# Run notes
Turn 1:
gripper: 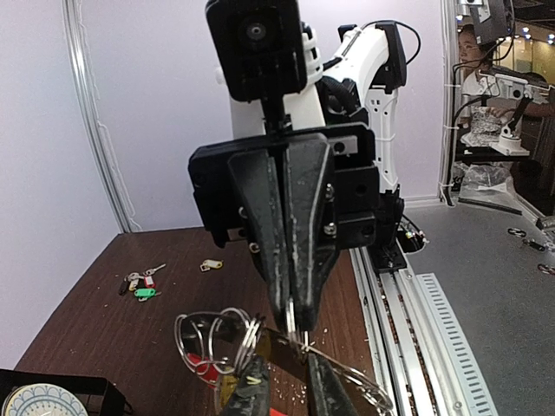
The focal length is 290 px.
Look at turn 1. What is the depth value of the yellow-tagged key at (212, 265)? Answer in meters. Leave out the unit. 0.639
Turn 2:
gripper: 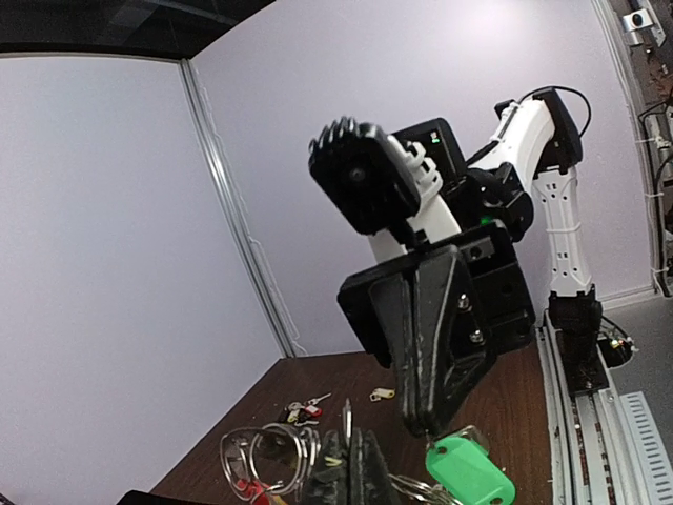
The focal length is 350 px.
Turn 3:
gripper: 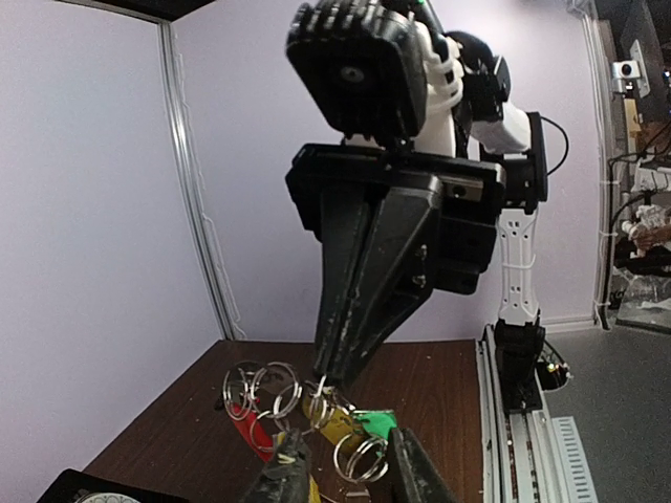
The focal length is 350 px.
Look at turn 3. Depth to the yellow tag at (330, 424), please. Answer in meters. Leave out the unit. 0.128
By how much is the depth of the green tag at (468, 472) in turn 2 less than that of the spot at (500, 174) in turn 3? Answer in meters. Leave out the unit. 0.024
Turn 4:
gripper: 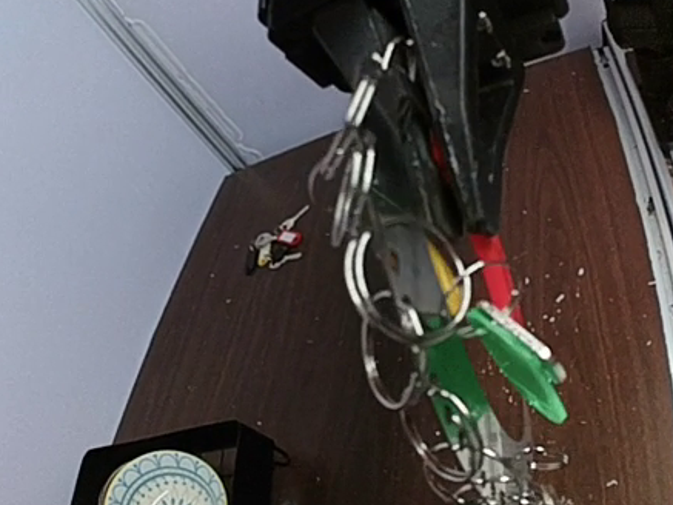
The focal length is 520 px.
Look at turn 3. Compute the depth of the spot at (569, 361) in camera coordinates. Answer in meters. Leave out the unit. 0.596
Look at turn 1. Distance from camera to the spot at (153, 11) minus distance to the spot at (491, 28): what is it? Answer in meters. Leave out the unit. 0.089
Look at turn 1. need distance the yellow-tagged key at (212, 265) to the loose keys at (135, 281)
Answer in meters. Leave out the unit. 0.192
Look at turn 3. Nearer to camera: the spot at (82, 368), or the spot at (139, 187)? spot at (82, 368)
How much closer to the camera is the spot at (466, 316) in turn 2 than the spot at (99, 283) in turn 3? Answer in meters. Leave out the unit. 0.456
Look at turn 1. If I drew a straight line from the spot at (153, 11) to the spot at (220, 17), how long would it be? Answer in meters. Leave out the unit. 0.749
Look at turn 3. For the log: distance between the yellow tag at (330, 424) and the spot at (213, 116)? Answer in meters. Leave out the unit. 0.886
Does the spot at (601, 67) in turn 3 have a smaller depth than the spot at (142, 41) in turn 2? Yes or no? Yes
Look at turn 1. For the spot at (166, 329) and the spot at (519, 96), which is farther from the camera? spot at (519, 96)
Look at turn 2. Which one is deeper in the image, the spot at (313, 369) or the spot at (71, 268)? spot at (313, 369)
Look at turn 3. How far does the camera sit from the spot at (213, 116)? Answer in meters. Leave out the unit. 0.820
